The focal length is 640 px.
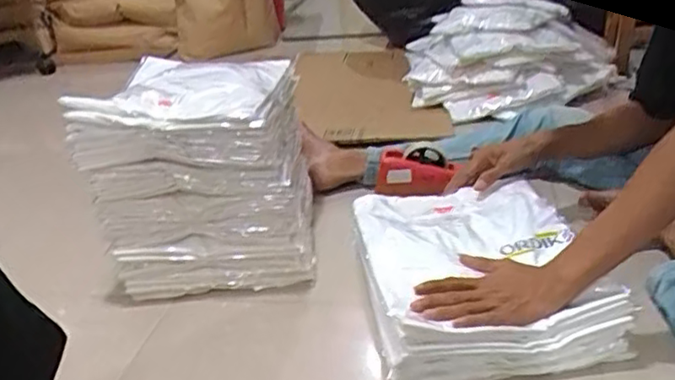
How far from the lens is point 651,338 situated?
0.780 metres

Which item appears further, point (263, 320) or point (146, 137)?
point (263, 320)

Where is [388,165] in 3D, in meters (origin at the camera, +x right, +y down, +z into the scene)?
(0.091, -0.043, 1.134)

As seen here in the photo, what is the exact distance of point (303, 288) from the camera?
961mm

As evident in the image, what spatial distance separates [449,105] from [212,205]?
2.330ft

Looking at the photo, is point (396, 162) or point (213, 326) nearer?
point (213, 326)

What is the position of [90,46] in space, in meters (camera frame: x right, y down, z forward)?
(-0.890, -0.516, 2.297)

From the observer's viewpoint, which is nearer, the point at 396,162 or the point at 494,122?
the point at 396,162

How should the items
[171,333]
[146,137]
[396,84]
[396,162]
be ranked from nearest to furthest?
[146,137] → [171,333] → [396,162] → [396,84]

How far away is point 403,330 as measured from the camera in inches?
28.39

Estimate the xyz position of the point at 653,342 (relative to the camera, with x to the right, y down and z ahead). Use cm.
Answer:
(38.3, 18.5, 77.2)

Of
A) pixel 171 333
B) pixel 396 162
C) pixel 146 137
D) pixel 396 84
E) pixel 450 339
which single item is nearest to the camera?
pixel 450 339

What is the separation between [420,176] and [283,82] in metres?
0.286

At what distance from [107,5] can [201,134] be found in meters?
1.581

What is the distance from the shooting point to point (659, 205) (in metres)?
0.728

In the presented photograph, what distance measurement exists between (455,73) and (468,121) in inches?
6.01

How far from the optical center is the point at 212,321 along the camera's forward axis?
0.975 meters

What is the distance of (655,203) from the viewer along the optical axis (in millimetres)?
720

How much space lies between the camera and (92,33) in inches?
90.62

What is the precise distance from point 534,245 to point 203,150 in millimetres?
459

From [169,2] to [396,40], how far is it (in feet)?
2.637

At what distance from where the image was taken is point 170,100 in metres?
0.889

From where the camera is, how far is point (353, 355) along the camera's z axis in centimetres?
86.0
